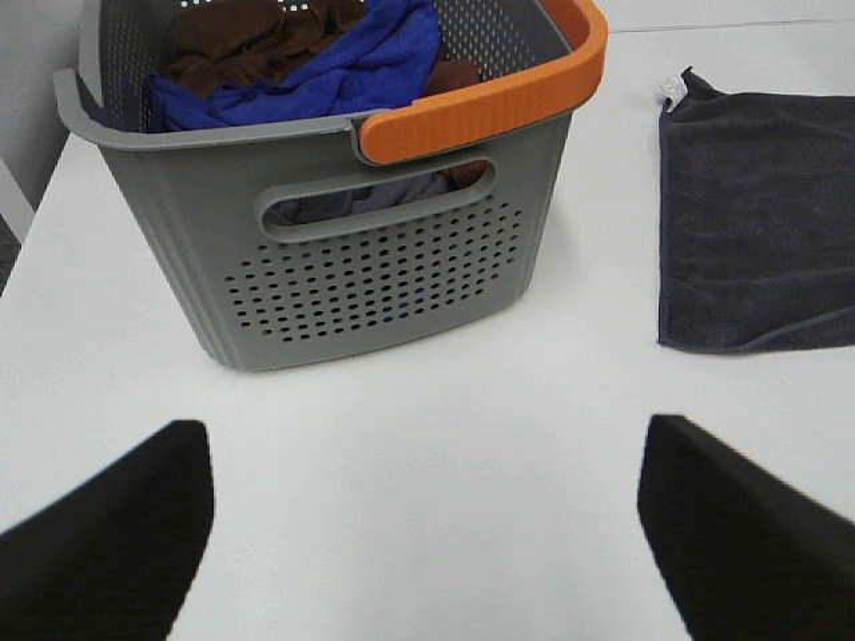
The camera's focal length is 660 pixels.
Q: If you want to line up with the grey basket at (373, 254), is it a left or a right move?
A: left
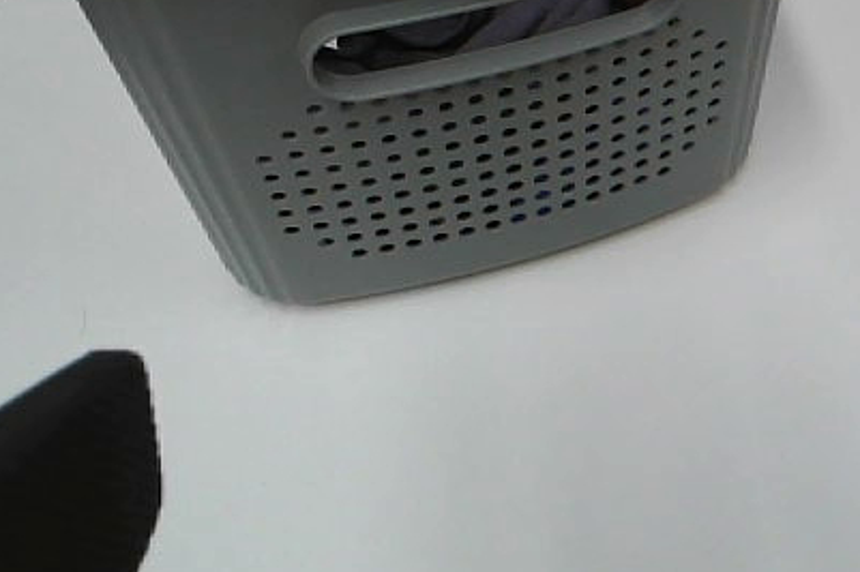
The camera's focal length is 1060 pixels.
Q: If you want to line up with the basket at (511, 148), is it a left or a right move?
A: left
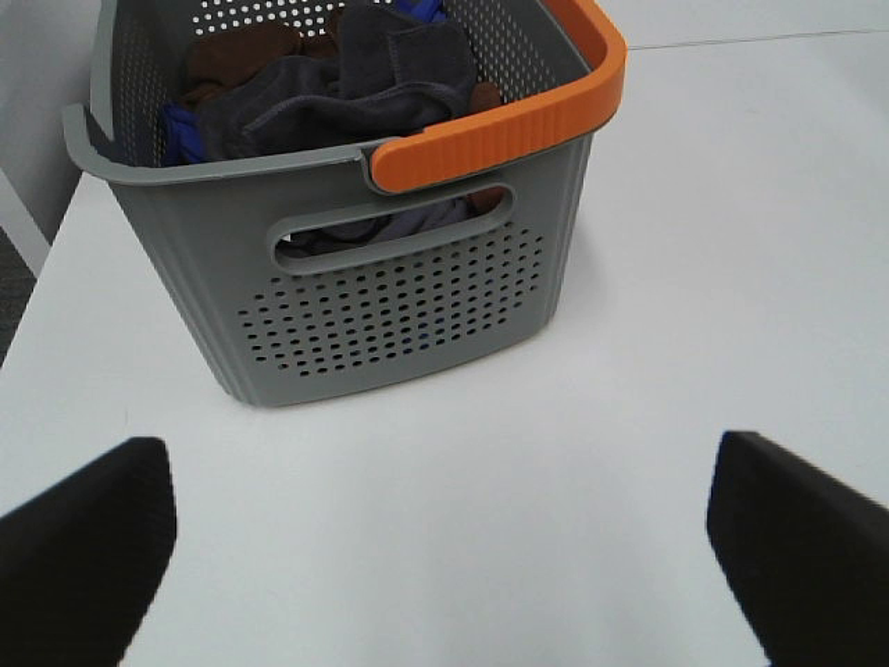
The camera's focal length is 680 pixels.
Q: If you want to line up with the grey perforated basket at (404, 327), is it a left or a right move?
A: left
